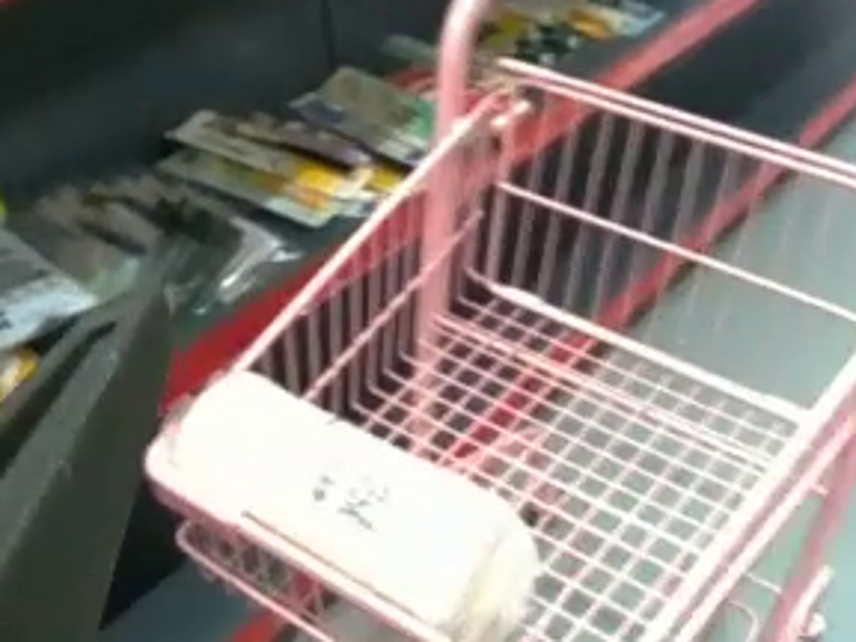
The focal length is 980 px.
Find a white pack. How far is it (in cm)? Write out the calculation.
Pixel: (349, 506)
Edge pixels: (182, 413), (524, 594)
Apparent size = √((524 − 182)² + (594 − 413)²) = 387 px
True size ≈ 22.6 cm
Distance from the camera = focal length × true size / apparent size = 980 × 22.6 / 387 = 57.2 cm
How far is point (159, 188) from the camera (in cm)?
110.2
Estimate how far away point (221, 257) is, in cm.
100.8
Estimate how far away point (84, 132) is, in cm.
109.5
